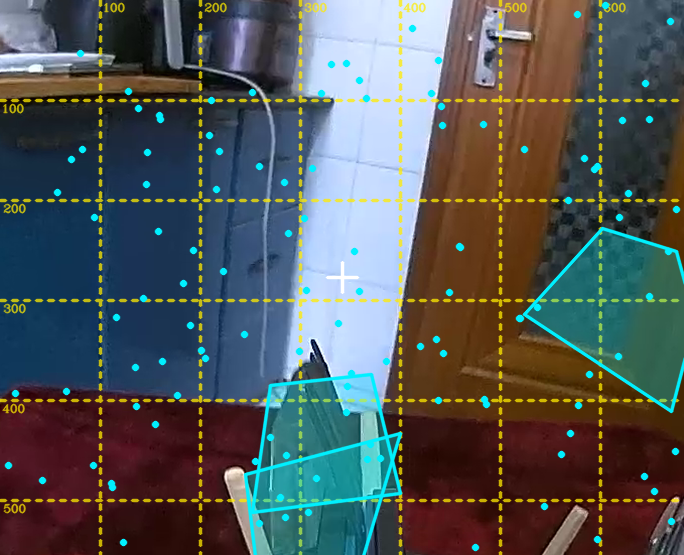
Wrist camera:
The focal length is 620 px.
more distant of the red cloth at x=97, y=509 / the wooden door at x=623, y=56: The wooden door
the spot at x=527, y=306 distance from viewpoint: 1.41 metres
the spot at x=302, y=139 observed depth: 1.47 metres
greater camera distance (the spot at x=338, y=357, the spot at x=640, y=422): The spot at x=338, y=357
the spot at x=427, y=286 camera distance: 1.44 metres
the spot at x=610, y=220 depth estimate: 1.31 metres
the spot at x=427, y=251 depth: 1.44 metres
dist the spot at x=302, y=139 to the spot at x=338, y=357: 0.58 metres
